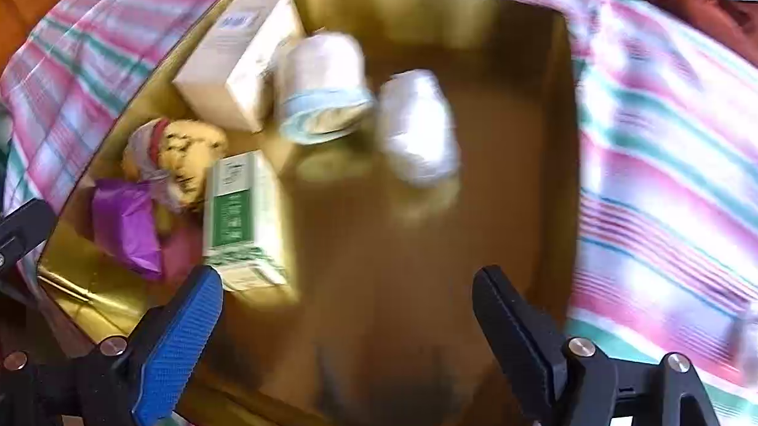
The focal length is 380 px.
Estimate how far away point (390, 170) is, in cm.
22.3
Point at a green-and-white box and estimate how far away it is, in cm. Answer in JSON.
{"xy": [241, 220], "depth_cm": 18.1}
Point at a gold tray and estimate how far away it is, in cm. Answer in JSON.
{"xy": [478, 30], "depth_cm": 24.5}
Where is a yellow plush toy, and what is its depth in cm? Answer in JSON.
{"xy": [176, 147], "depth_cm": 20.0}
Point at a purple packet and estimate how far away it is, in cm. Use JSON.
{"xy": [127, 227], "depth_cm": 19.3}
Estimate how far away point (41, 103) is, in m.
0.372
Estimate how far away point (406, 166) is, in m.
0.202
